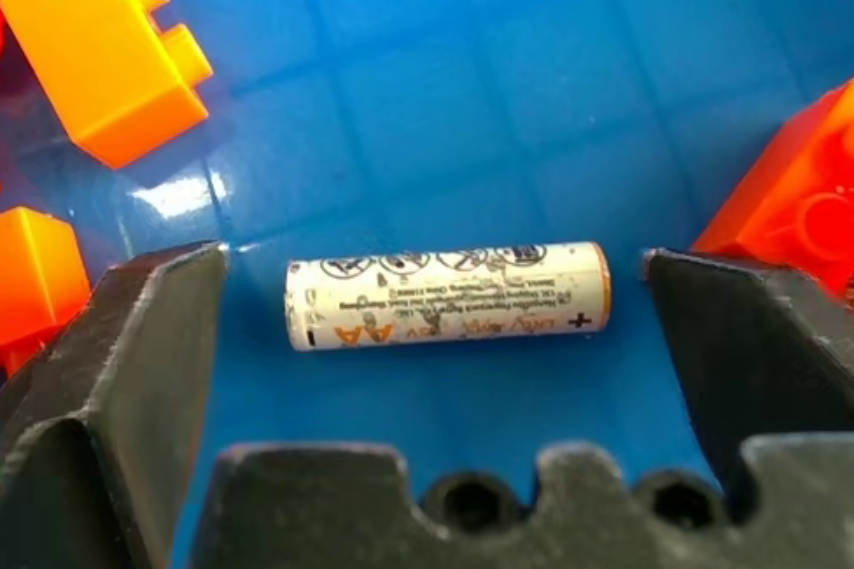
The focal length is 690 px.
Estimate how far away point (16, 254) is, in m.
0.099
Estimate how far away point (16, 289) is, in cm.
9.8
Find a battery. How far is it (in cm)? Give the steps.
Location: (447, 295)
Edges: (284, 307), (612, 285)
Span in the image = √((612 − 284)² + (307 − 285)²) = 329 px
Real span ≈ 4.9 cm
Depth = focal length × real span / span in the image = 690 × 4.9 / 329 = 10.3 cm
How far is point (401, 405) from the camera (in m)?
0.110
